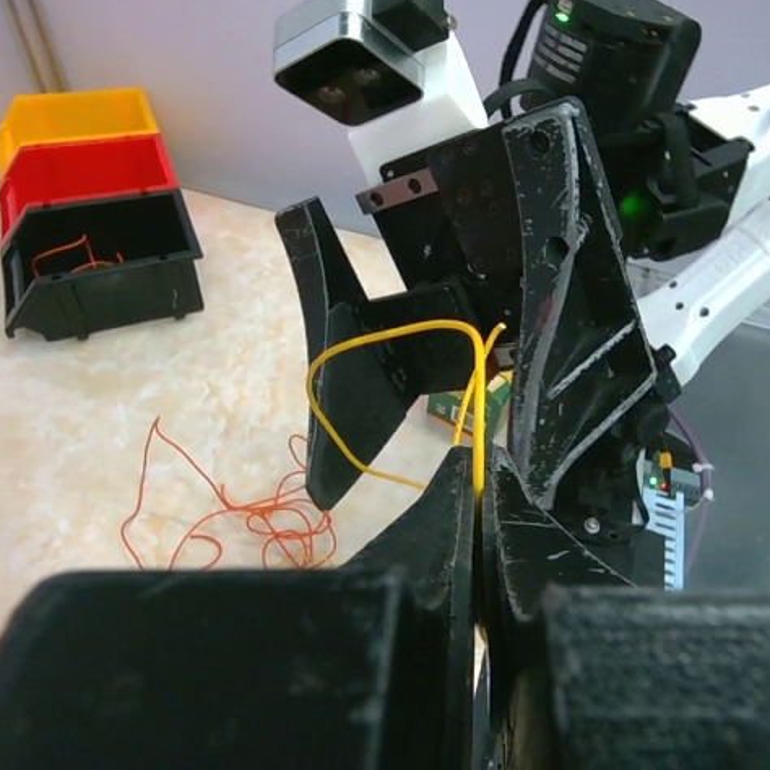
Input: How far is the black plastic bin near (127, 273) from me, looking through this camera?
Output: 0.582 m
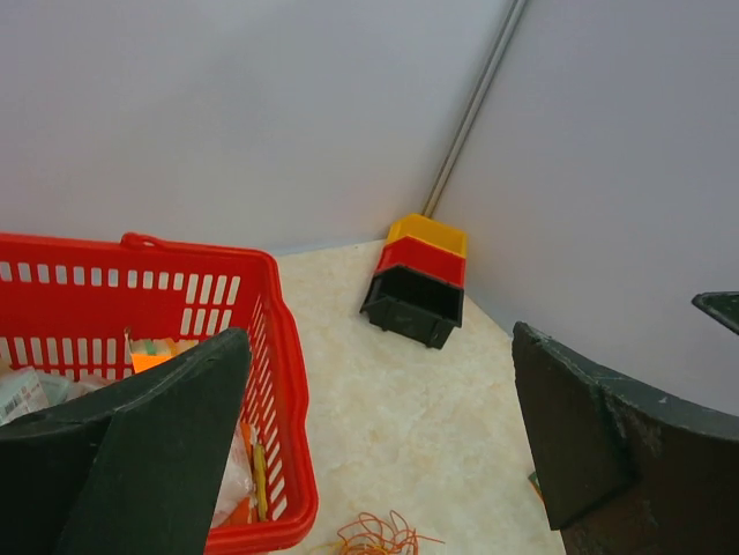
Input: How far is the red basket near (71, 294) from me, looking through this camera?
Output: 0.473 m
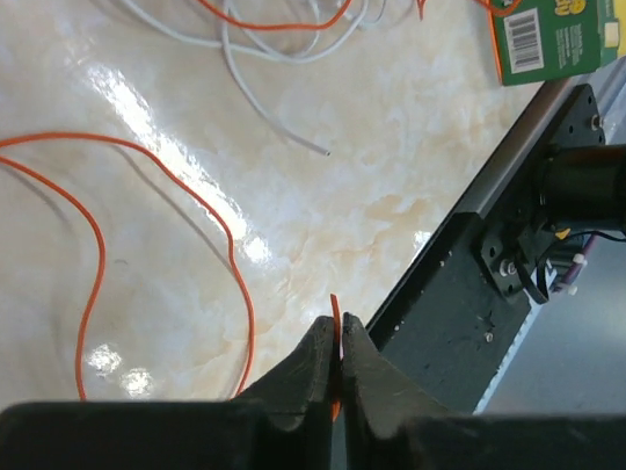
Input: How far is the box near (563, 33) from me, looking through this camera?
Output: 0.272 m
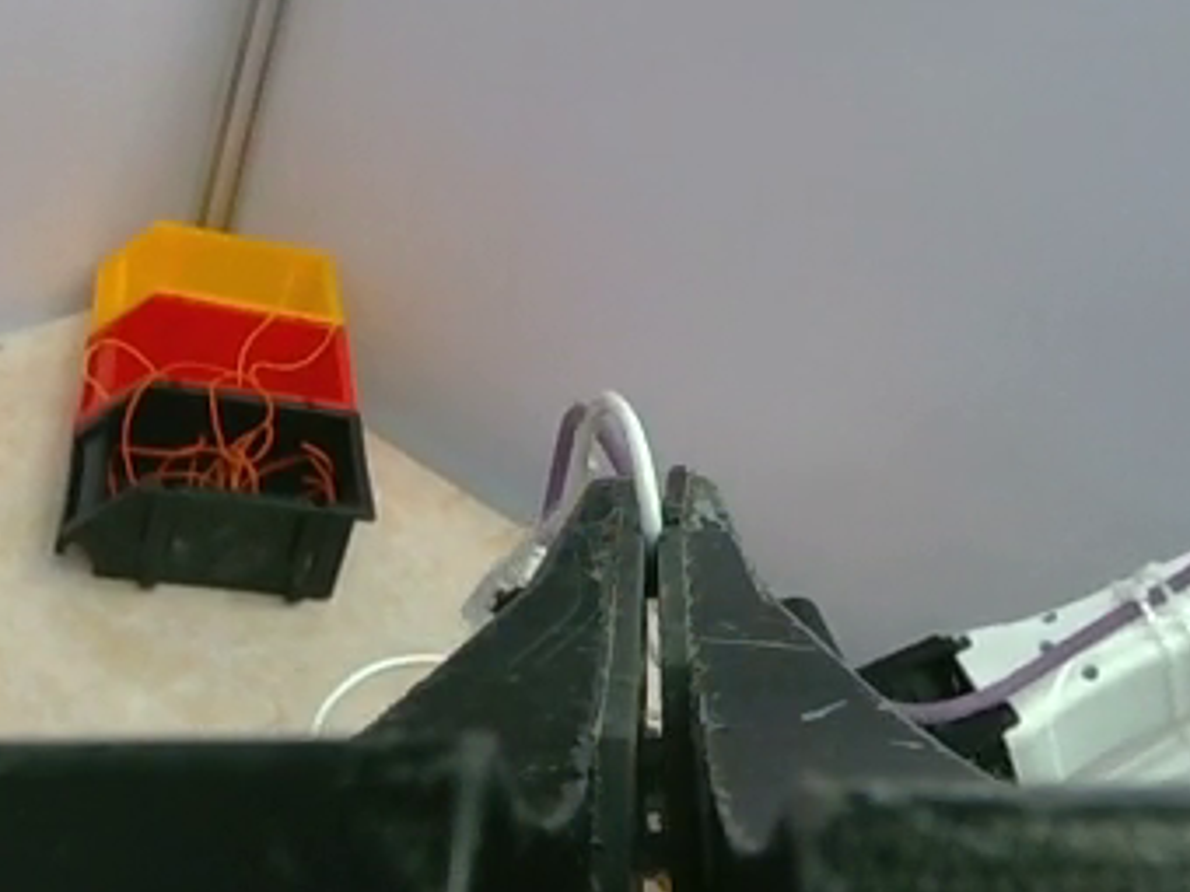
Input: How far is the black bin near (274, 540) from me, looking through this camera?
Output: 0.845 m
